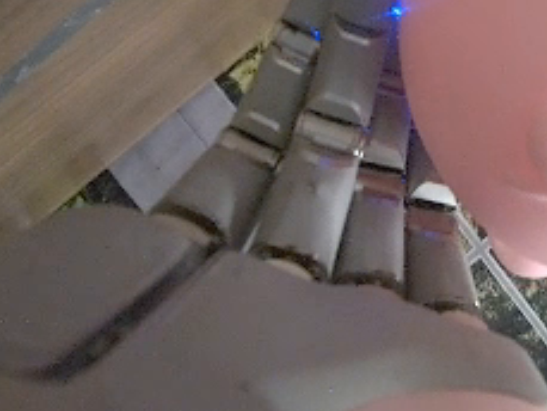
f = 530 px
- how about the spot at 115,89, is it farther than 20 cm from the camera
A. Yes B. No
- A. Yes
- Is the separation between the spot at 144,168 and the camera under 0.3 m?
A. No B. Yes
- A. No
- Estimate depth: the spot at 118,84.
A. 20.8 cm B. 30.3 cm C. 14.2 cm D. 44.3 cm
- D. 44.3 cm
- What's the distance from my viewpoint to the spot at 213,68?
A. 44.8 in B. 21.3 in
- B. 21.3 in
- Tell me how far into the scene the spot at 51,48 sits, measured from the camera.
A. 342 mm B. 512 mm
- A. 342 mm
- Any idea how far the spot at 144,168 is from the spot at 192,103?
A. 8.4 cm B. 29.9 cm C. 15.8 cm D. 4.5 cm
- A. 8.4 cm
